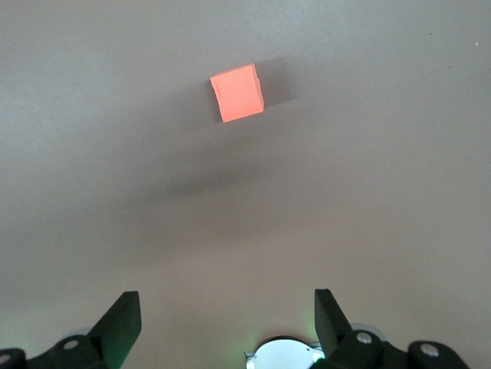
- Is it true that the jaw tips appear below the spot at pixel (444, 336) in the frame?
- No.
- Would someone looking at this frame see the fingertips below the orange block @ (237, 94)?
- Yes.
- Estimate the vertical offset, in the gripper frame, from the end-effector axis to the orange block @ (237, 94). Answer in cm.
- 15.5 centimeters up.
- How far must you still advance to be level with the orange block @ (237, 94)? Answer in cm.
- Roughly 26.2 centimeters.
